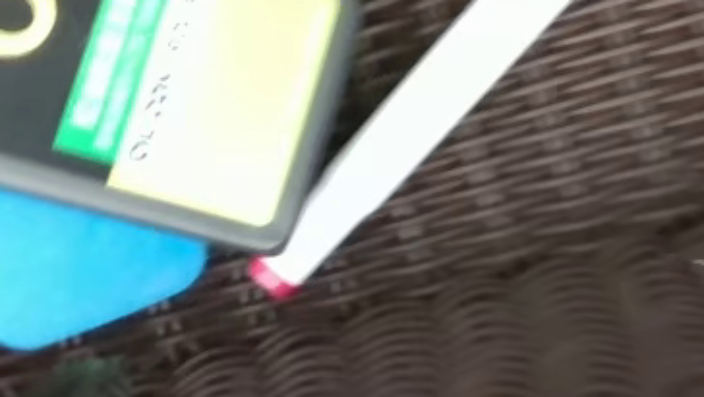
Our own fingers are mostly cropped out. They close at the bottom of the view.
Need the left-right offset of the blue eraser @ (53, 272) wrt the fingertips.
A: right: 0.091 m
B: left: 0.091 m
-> B
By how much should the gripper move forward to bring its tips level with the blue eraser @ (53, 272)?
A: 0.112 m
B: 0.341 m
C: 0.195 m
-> A
